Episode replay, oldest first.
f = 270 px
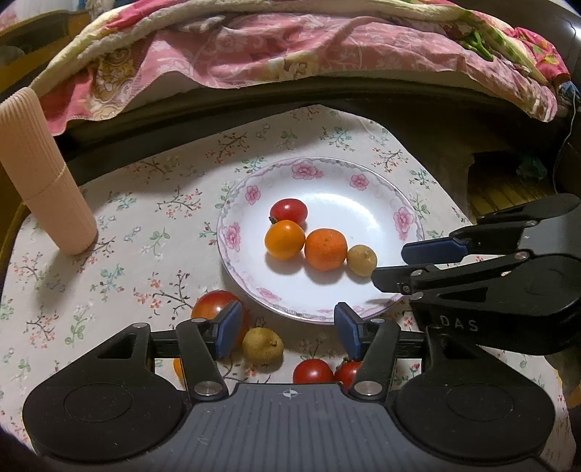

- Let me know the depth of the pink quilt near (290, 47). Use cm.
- Around 28.8 cm
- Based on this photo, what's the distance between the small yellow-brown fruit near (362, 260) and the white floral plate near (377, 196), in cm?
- Around 8.9 cm
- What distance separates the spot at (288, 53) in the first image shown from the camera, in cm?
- Around 28.4 cm
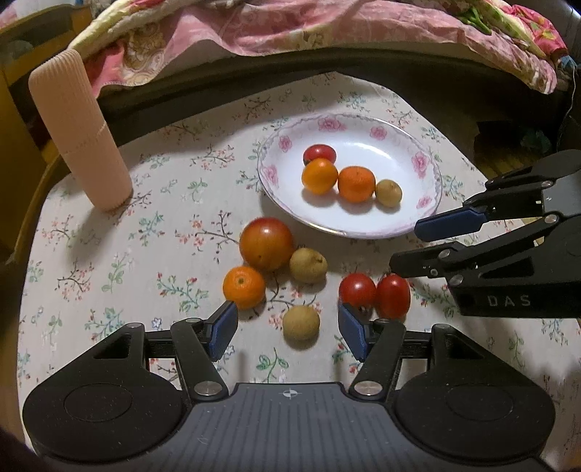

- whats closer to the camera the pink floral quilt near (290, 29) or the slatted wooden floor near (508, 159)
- The pink floral quilt
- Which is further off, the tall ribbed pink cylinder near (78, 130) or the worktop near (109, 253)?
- The worktop
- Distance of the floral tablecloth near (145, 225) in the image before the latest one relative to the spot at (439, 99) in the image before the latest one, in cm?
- Around 54.7 cm
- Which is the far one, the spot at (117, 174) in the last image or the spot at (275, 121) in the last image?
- The spot at (275, 121) in the last image
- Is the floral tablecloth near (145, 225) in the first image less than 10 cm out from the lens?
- No
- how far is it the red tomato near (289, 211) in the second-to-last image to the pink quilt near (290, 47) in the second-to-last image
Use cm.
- Around 23.1 cm
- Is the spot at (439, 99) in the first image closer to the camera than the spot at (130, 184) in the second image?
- No
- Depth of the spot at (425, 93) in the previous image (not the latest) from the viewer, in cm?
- Around 40.4 cm
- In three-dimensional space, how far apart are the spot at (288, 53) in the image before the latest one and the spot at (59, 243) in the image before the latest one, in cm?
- Around 35.3 cm
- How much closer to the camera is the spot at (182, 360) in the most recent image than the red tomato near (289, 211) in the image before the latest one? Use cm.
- 17.1 cm
